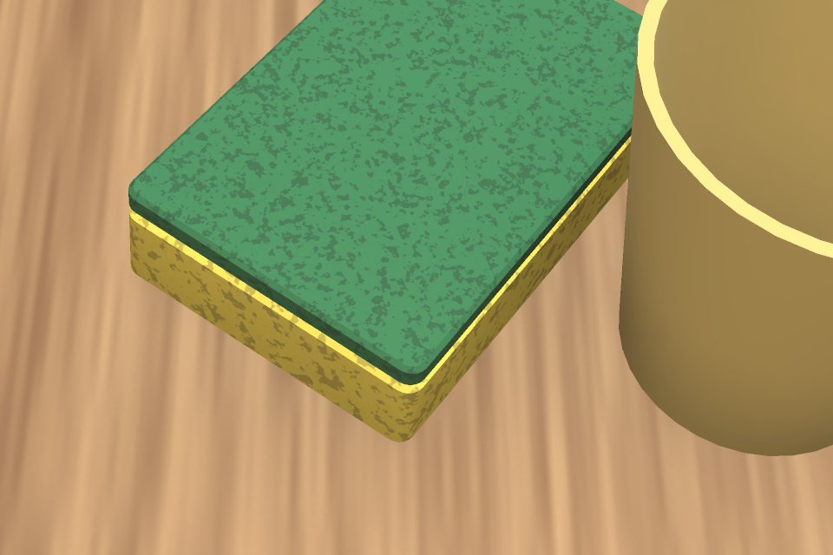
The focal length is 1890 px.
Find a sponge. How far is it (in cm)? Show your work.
Location: (392, 188)
Endpoints: (272, 48), (546, 275)
Apparent size = √((546 − 272)² + (275 − 48)²) = 356 px
Physical size ≈ 7.6 cm
Distance from the camera = focal length × physical size ÷ apparent size = 1890 × 7.6 ÷ 356 = 40.3 cm
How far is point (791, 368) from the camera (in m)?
0.35
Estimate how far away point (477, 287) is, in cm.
37.1
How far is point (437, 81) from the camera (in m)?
0.40
